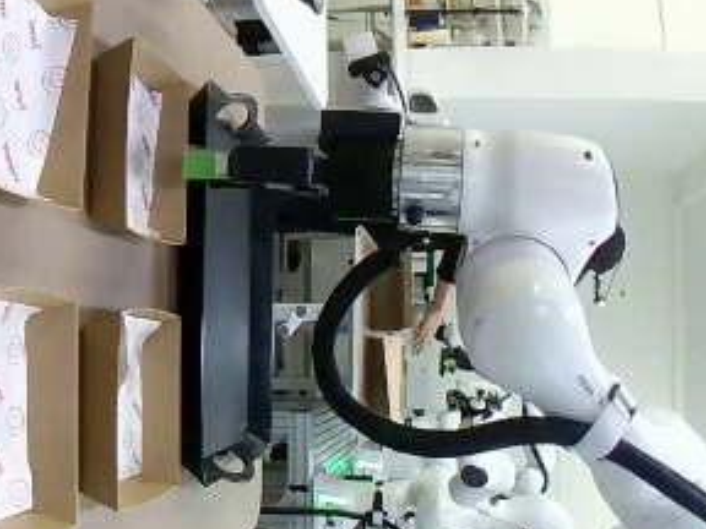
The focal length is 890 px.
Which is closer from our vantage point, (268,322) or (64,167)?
(64,167)

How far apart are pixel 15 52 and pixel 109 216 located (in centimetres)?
16.6

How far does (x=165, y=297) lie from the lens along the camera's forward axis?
2.686 ft

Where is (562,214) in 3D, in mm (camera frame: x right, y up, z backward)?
(164, 42, -687)

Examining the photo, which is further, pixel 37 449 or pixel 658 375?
pixel 658 375

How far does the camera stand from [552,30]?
459.1 cm

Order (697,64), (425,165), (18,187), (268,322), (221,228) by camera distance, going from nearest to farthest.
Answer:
(18,187)
(425,165)
(221,228)
(268,322)
(697,64)

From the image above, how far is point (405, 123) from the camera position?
0.70m

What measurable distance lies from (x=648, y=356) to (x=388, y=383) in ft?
8.89

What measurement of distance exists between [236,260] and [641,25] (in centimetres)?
407.0

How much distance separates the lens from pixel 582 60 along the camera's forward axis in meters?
4.50

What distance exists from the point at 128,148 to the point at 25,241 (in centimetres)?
11.3

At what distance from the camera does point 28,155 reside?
525mm

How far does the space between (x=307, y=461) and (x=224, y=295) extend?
1.64 m

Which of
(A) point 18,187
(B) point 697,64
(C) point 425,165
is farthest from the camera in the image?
(B) point 697,64

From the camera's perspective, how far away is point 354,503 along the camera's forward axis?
2.55 m

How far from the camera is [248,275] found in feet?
3.32

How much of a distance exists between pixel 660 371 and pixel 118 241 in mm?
4411

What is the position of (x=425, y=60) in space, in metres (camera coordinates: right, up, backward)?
(0.385, 1.093, -4.649)

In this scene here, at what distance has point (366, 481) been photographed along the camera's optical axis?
106.57 inches

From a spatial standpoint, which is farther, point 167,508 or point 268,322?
point 268,322

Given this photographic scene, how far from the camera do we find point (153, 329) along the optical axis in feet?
2.39

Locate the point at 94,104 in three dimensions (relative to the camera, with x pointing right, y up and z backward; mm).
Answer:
(-189, 122, -633)
